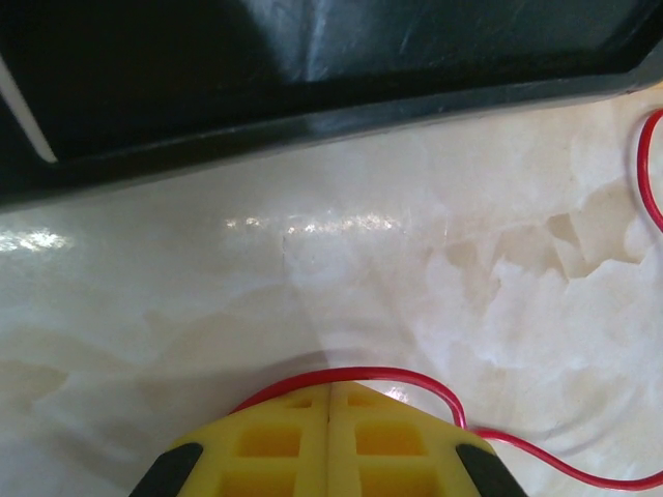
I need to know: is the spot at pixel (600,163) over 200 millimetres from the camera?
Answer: no
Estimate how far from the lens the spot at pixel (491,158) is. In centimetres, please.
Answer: 10.4 centimetres.
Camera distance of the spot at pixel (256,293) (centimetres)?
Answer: 8.4 centimetres from the camera.
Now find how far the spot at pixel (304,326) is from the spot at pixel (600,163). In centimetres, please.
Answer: I get 10.2 centimetres.
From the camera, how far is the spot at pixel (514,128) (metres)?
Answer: About 0.106 metres from the camera.
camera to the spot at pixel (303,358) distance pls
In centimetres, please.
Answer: Around 9.0 centimetres.
